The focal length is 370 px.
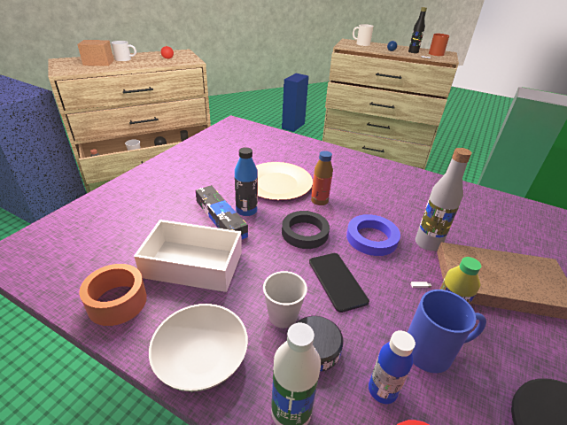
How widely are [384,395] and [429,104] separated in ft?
6.235

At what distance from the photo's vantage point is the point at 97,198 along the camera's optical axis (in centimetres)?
91.2

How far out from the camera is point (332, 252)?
795 mm

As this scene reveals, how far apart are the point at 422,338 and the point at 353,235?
29.3 centimetres

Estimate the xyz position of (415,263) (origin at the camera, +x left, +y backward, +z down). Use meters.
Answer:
(-0.281, -0.780, 0.108)

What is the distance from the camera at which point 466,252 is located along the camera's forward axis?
2.519 ft

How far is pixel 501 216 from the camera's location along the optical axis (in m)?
0.930

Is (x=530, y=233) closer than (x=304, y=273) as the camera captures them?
No

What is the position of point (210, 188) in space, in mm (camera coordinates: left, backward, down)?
(180, -906, -60)

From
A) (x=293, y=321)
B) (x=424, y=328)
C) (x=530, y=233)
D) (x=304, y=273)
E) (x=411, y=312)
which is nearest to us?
(x=424, y=328)

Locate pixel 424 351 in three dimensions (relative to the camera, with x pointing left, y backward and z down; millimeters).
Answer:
(-217, -564, 213)

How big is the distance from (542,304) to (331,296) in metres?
0.381

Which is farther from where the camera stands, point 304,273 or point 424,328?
point 304,273

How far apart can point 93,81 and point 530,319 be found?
185.5cm

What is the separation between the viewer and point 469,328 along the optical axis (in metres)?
0.525

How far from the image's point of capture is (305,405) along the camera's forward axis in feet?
1.522

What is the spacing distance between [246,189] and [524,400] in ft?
2.040

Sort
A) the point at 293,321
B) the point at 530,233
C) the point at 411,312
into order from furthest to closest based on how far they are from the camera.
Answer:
the point at 530,233, the point at 411,312, the point at 293,321

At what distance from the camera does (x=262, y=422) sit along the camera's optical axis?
51.2cm

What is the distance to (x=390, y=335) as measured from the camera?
25.02 inches

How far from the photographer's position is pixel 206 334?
0.615m

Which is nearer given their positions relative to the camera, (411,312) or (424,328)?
(424,328)

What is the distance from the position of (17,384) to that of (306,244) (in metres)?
1.274
